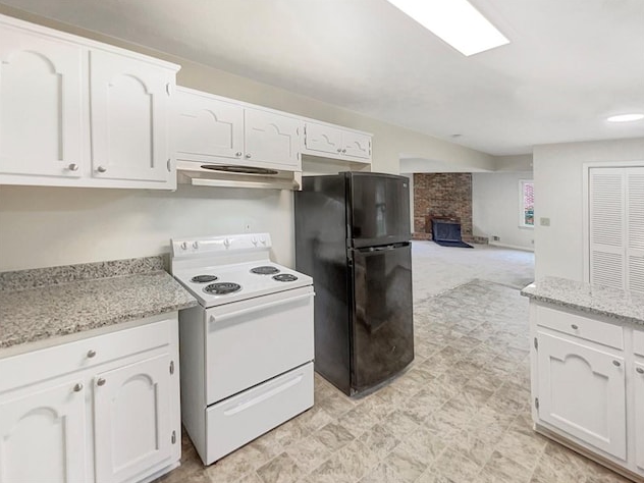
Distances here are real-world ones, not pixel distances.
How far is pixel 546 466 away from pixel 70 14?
344cm

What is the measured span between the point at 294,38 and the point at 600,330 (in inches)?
88.2

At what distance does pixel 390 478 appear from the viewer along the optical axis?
1.65m

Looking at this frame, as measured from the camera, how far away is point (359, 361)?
2.31 meters

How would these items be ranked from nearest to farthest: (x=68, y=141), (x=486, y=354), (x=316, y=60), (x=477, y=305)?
1. (x=68, y=141)
2. (x=316, y=60)
3. (x=486, y=354)
4. (x=477, y=305)

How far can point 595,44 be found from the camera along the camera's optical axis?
1.80 meters

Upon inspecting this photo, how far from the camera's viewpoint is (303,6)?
1508 millimetres

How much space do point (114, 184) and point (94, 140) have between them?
0.23 meters

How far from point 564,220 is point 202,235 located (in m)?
5.11

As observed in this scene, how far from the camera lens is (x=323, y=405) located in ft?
7.44

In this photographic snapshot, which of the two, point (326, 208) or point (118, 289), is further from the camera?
point (326, 208)

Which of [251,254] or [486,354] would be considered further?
[486,354]

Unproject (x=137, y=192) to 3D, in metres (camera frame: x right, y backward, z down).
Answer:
(-1.17, -2.01, -0.31)

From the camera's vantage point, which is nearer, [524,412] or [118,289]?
[118,289]

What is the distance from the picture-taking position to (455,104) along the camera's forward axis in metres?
2.99

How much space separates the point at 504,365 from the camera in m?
2.79

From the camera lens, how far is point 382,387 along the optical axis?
8.17 ft

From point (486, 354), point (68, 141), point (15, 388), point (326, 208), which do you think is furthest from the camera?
point (486, 354)

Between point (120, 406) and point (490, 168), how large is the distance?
23.0 ft

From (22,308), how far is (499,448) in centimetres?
255

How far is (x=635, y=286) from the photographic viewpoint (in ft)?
13.8

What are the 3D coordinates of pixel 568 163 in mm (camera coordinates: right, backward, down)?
(3639, -4695, -1151)

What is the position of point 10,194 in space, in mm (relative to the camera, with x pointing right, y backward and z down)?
(-1603, -1637, -244)
